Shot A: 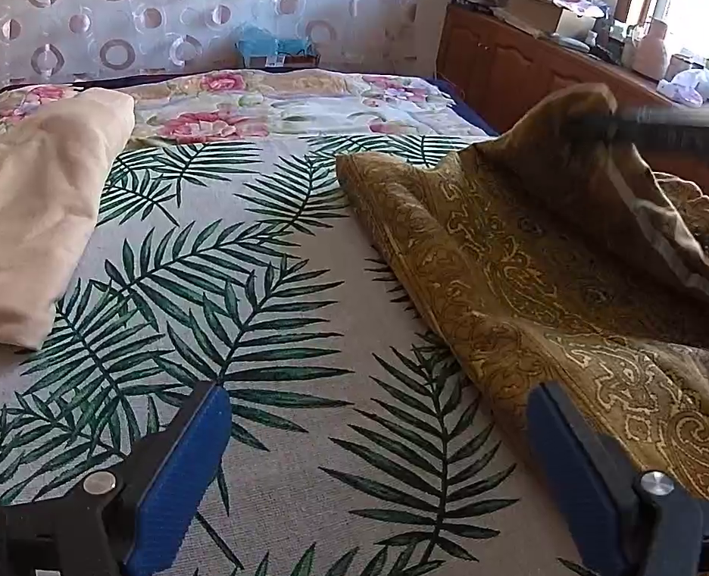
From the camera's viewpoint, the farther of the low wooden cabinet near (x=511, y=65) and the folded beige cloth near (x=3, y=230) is the low wooden cabinet.
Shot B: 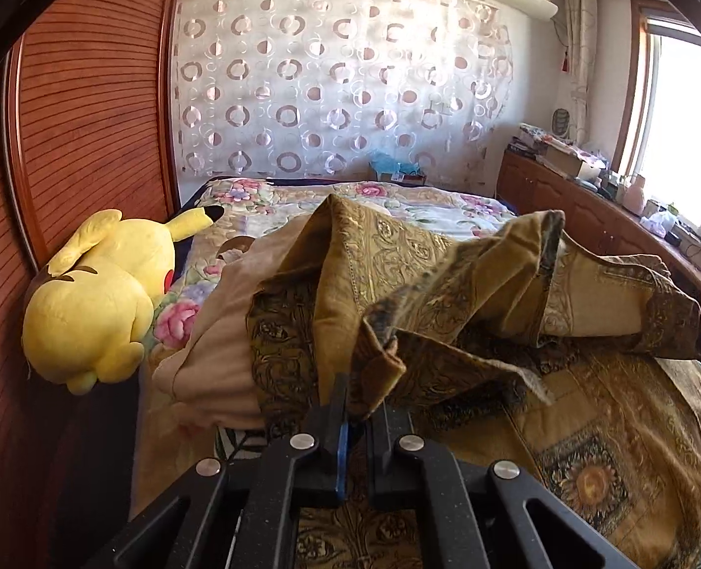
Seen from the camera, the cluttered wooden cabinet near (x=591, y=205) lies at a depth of 122.1 centimeters.
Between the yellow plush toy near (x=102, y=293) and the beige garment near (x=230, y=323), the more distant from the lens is the yellow plush toy.
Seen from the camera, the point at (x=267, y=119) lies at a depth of 162.0 centimeters.
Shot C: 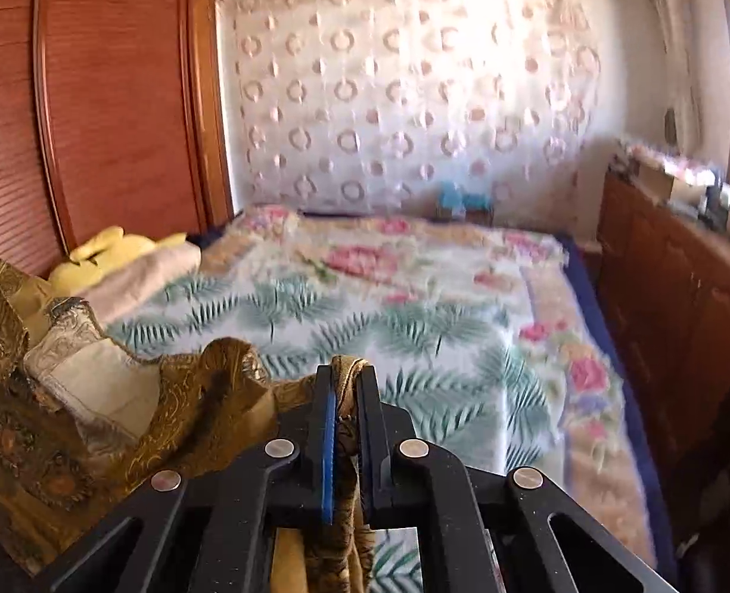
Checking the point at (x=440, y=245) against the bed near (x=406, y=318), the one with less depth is the bed near (x=406, y=318).
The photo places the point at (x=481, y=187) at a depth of 199.3 centimeters.
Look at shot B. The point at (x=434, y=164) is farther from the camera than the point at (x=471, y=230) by 82.2 centimeters.
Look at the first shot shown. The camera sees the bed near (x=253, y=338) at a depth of 21.1 centimeters.
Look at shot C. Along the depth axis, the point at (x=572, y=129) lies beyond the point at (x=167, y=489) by 159.5 centimeters.
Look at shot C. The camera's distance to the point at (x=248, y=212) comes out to 159.6 centimeters.
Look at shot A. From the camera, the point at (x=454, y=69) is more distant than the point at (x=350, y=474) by 185.0 centimeters.
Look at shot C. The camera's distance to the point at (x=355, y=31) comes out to 169.8 centimeters.
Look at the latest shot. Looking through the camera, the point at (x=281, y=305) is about 52.5 centimeters away.
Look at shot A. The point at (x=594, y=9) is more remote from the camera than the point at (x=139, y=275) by 122.4 centimeters.
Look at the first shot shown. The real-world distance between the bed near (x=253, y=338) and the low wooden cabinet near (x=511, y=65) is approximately 186.4 centimeters.
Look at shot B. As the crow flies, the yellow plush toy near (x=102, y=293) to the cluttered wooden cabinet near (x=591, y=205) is 191.3 centimeters.
